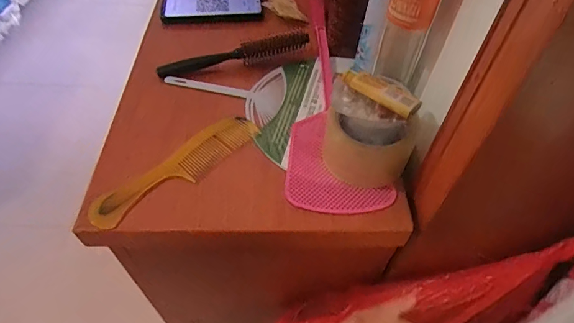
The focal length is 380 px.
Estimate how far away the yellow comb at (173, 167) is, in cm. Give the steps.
Opposite edges: (92, 225), (251, 122)
Real size across the line of sight ≈ 21.4 cm
Size in pixels = sqrt((251 - 92)^2 + (225 - 122)^2) = 189 px
Distance = focal length * real size / size in pixels = 380 * 21.4 / 189 = 43.0 cm
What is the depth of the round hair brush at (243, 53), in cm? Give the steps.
Opposite edges: (157, 76), (309, 38)
Real size across the line of sight ≈ 22.2 cm
Size in pixels = sqrt((309 - 157)^2 + (76 - 38)^2) = 157 px
Distance = focal length * real size / size in pixels = 380 * 22.2 / 157 = 53.7 cm
